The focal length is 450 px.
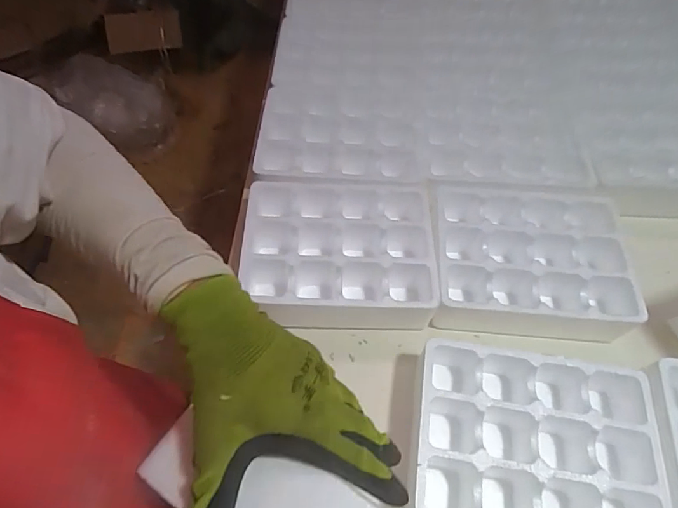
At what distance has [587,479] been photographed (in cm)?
43.8

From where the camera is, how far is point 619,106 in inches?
28.47

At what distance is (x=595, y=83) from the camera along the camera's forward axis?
29.35 inches

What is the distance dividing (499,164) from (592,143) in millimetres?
155

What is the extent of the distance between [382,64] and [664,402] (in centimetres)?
61.4

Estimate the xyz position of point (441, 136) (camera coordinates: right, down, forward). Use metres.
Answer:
(0.154, -0.178, 0.680)

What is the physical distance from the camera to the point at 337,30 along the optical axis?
0.797 m

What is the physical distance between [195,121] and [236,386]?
1.700 meters

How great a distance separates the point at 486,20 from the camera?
808mm

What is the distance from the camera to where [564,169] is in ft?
2.127

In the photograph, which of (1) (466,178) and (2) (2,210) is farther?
(1) (466,178)

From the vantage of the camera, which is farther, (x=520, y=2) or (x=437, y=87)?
(x=520, y=2)

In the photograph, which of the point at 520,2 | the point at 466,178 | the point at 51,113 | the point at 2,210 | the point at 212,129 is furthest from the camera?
the point at 212,129

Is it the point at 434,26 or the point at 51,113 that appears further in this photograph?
the point at 434,26

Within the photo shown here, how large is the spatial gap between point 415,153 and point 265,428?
19.35 inches

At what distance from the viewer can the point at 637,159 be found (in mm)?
661

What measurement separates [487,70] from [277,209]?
43.7cm

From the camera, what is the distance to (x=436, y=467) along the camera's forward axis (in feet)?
1.632

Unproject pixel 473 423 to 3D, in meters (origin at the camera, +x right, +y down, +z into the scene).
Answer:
(0.142, 0.179, 0.476)

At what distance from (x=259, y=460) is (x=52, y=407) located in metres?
0.125

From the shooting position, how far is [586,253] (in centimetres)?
57.6

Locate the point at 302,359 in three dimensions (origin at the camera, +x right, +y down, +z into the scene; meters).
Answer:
(-0.024, 0.070, 0.296)

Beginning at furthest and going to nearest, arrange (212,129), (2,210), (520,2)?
(212,129) → (520,2) → (2,210)
